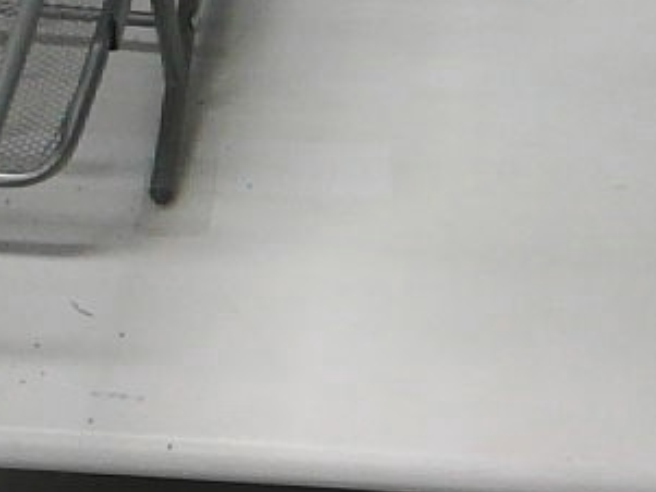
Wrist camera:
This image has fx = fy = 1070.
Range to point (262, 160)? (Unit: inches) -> ~18.5 in.
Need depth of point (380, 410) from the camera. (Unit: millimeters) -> ~399 mm.
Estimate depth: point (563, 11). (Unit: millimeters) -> ~512 mm.
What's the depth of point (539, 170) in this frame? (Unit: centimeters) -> ~46.0 cm.
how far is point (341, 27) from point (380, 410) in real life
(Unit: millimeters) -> ~200 mm.
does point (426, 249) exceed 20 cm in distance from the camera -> Yep.
